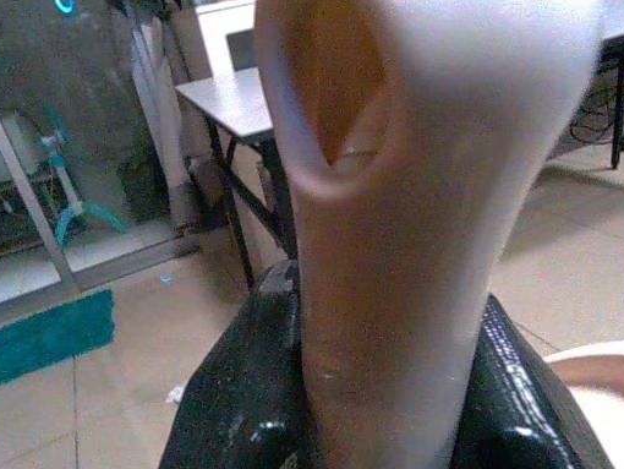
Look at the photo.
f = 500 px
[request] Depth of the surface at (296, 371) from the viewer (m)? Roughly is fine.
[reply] Roughly 0.06 meters
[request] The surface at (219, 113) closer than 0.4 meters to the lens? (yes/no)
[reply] No
